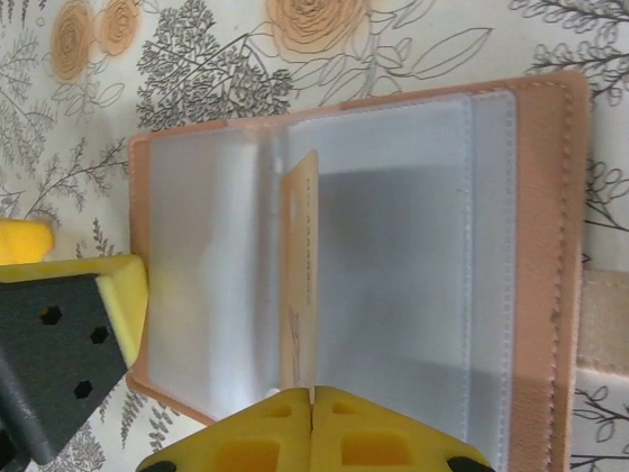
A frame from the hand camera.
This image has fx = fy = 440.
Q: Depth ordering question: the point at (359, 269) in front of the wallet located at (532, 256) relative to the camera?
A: No.
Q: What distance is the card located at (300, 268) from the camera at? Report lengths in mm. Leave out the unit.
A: 116
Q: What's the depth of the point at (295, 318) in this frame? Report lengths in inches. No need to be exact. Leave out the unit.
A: 5
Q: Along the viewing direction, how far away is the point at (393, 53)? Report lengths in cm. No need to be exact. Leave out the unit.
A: 12
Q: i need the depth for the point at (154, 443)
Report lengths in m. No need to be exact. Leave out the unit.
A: 0.18
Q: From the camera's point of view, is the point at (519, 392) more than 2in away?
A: Yes.
